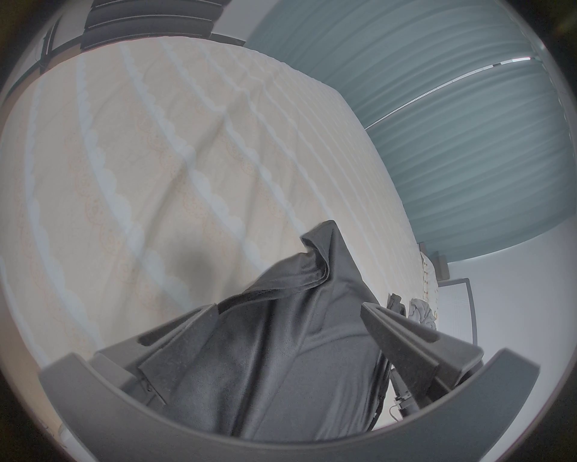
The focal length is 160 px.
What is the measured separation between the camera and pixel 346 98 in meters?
1.03

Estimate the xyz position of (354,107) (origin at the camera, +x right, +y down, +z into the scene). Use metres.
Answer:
(0.568, -1.041, 1.043)

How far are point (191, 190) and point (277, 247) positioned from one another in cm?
10.6

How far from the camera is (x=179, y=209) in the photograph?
0.381 ft

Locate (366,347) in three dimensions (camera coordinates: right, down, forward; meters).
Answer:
(0.157, 0.234, 0.245)

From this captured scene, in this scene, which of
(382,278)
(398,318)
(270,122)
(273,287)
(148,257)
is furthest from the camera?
(382,278)

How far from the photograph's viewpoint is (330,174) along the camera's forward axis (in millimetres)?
302

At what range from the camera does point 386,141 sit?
3.533 feet

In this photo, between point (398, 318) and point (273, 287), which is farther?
point (273, 287)

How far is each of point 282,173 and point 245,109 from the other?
0.12 meters

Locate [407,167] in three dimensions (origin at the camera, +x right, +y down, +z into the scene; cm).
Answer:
(104.5, -54.7, 110.0)

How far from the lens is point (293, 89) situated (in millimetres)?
342

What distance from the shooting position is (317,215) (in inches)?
9.32

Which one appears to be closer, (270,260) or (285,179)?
(270,260)

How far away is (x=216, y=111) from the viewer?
161mm

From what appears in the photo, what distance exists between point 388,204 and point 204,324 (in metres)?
0.74

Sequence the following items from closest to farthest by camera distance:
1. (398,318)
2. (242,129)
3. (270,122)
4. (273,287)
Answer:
(398,318), (273,287), (242,129), (270,122)

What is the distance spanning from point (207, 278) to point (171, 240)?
0.04 m

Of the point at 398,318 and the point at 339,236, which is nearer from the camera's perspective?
the point at 398,318

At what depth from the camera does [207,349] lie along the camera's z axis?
0.325 ft

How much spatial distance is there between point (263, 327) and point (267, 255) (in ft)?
0.24

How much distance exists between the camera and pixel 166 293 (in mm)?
96

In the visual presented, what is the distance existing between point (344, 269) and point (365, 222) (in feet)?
0.57
